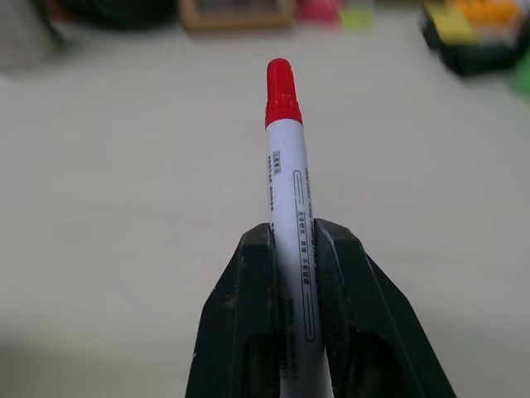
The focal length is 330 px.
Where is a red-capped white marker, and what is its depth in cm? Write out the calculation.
Position in the image: (290, 191)
Edge pixels: (271, 230), (313, 227)
Size in the image = √((313 - 271)² + (230 - 227)²) = 42 px
Actual size ≈ 1.1 cm
Distance = focal length × actual size / size in the image = 330 × 1.1 / 42 = 8.6 cm
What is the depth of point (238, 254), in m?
0.076
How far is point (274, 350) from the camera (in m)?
0.061
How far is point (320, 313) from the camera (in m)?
0.077
